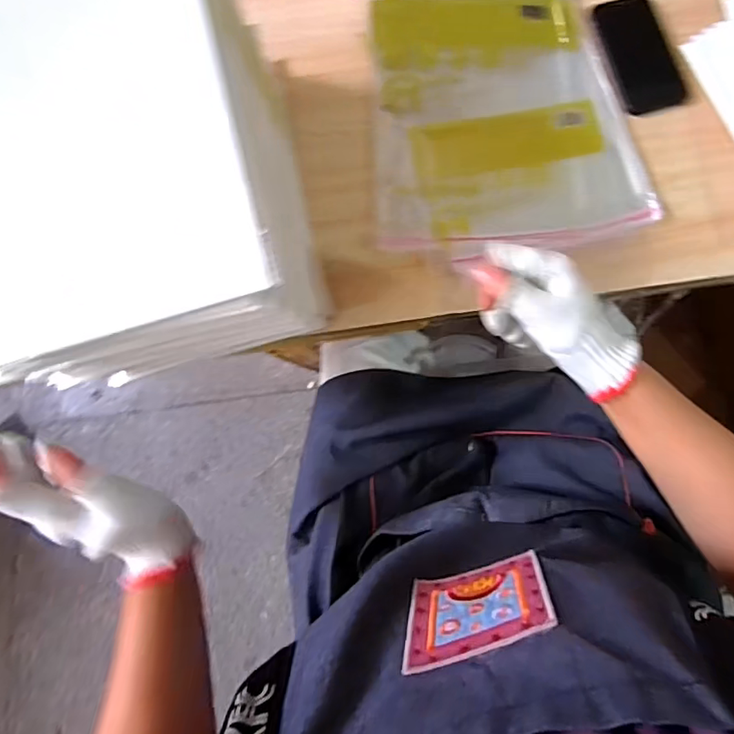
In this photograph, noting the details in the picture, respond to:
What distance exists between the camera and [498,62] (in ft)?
1.77

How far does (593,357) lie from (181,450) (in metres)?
1.25

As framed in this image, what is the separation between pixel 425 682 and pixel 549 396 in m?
0.36

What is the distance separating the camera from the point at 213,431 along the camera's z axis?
1418mm

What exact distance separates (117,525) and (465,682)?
29.5cm

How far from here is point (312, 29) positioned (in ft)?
1.88

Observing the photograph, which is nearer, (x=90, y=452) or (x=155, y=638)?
(x=155, y=638)

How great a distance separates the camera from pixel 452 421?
1.921 feet

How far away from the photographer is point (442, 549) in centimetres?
36.4

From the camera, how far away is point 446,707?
24.3cm

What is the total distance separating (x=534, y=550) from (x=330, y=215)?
38.5 cm

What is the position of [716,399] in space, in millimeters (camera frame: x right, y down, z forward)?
(890, 82, 1165)

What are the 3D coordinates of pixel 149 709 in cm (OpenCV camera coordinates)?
(-14.4, 23.9, 43.1)

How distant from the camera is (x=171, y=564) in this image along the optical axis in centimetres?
44.7

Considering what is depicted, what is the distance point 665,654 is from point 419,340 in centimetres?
50.0

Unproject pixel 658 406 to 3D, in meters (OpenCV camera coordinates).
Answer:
(0.211, 0.027, 0.338)

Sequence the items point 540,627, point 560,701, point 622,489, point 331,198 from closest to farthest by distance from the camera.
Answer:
point 560,701 < point 540,627 < point 622,489 < point 331,198

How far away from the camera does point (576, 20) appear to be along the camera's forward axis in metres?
0.52

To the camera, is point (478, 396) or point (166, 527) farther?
point (478, 396)

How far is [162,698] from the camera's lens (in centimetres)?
44.0

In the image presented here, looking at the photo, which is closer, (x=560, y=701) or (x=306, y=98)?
(x=560, y=701)

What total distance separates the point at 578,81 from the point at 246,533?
4.042 ft

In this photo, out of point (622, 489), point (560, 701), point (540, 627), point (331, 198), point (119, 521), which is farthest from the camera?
point (331, 198)
